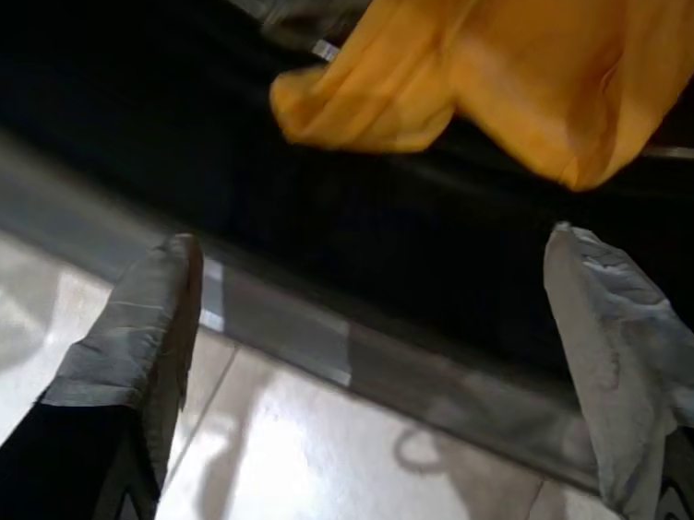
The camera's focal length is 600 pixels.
Operator: So how far away from us is pixel (293, 466) in this picture, in centimetres?
Robot: Approx. 58.2 cm
Operator: distance from pixel (583, 127) to pixel (521, 218), in centimetres?
Robot: Approx. 4.2 cm
Operator: Give me the range from the camera to pixel (583, 127). Measure in centimetres.
Robot: Approx. 22.3 cm
Operator: Q: distance between pixel (607, 37) and pixel (493, 318), in centimetres?
Robot: Approx. 10.8 cm
Operator: distance camera pixel (493, 318)
Measure in centimetres.
Robot: Approx. 23.8 cm
